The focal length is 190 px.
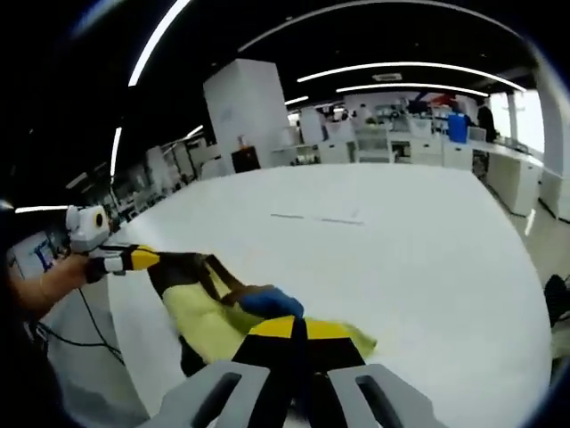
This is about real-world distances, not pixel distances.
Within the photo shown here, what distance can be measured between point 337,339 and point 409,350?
0.568 feet

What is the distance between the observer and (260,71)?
2357mm

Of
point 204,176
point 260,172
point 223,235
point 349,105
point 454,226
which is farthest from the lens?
point 349,105

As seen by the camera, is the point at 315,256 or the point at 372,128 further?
the point at 372,128

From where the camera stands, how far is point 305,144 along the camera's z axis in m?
2.39

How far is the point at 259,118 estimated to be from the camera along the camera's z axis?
2.57 m

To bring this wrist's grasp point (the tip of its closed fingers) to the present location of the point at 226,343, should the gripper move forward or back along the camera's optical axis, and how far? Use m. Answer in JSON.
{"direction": "forward", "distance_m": 0.055}

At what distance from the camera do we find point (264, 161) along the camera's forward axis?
9.352ft

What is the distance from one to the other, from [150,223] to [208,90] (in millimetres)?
2952

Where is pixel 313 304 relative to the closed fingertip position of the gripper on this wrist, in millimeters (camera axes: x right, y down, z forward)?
(15, 58, 142)

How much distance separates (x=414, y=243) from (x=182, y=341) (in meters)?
0.46

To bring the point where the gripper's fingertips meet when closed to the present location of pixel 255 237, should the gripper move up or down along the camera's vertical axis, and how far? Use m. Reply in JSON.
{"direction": "up", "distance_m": 0.034}

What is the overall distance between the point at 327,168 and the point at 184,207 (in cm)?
84.6

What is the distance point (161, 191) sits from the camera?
4388mm

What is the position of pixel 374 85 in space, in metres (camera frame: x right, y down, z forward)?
(2.477, -4.532, 4.263)

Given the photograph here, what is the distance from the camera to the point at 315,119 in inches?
84.85

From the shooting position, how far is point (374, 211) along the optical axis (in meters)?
0.47

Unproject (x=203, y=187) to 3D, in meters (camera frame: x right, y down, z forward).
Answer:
(-0.739, -0.337, 1.367)

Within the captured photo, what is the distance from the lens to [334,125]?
211.5 cm

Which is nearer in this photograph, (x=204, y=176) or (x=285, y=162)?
(x=204, y=176)

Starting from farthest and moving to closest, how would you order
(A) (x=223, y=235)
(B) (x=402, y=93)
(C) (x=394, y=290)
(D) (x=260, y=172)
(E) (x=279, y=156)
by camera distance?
(B) (x=402, y=93) → (E) (x=279, y=156) → (D) (x=260, y=172) → (A) (x=223, y=235) → (C) (x=394, y=290)

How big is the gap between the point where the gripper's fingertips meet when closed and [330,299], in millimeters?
159

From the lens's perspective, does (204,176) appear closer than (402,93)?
Yes

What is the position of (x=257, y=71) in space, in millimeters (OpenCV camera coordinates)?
(-633, -2651, 2308)

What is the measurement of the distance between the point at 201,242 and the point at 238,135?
2773 millimetres

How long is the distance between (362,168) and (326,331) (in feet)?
2.88

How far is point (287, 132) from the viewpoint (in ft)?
7.99
